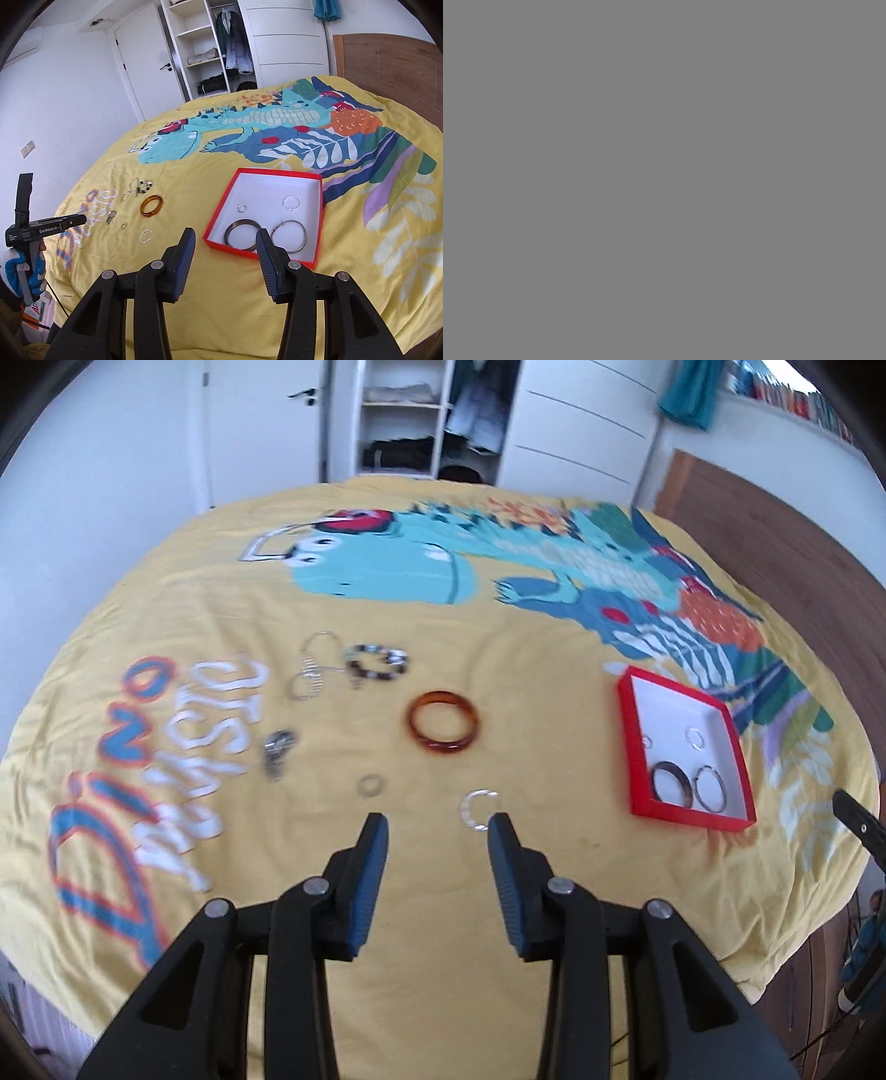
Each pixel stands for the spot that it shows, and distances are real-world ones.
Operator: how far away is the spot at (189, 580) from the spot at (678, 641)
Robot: About 38.1 inches.
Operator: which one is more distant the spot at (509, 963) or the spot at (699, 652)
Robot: The spot at (699, 652).
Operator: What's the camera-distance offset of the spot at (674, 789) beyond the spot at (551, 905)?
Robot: About 10.6 inches.
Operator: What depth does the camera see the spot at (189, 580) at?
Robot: About 18.8 inches.
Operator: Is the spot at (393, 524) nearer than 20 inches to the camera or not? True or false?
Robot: False.
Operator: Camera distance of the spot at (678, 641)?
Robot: About 21.1 inches.
